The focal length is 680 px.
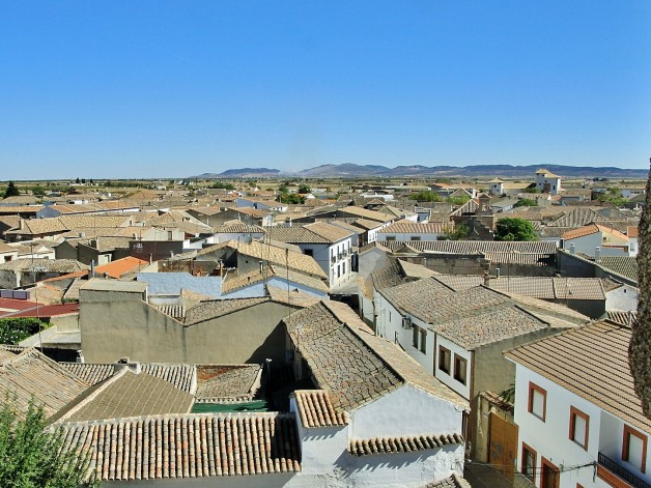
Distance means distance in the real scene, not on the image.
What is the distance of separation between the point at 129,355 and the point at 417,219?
186 feet

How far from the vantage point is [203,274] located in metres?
31.8

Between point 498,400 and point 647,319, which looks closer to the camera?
point 647,319

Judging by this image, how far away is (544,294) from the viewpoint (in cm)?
2955

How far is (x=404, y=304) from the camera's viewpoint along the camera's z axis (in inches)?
1018

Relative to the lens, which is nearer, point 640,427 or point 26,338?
point 640,427

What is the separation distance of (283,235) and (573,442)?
31856mm

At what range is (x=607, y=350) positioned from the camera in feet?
50.8

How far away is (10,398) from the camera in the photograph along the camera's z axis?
15.3 metres

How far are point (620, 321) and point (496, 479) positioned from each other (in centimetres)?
609

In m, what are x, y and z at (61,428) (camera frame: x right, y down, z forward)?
(-4.58, 3.20, 11.41)

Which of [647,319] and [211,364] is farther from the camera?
[211,364]

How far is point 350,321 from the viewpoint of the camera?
2149cm

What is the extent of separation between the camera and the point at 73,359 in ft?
82.4

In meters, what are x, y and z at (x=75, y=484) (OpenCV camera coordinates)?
(-4.09, 3.93, 10.73)

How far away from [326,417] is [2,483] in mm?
6321

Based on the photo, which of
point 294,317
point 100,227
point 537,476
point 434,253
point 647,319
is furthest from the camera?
point 100,227

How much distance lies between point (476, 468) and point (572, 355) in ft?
16.3

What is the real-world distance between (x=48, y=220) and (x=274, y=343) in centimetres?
4893

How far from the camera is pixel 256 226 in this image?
56.6 metres

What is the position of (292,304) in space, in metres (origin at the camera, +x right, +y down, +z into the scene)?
(-1.18, 2.13, 23.98)

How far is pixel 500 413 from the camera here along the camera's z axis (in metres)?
18.1

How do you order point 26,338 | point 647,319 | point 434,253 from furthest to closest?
point 434,253 → point 26,338 → point 647,319
